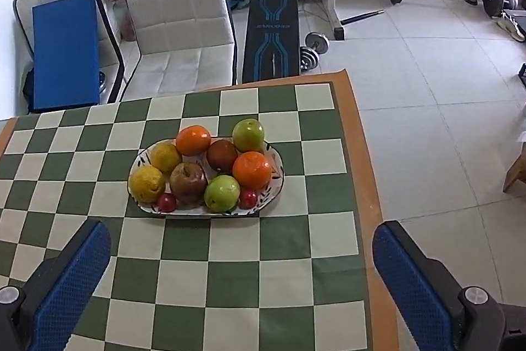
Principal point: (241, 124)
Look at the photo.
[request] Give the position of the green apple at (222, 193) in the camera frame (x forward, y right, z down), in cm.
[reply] 50.1, -2.6, 9.6
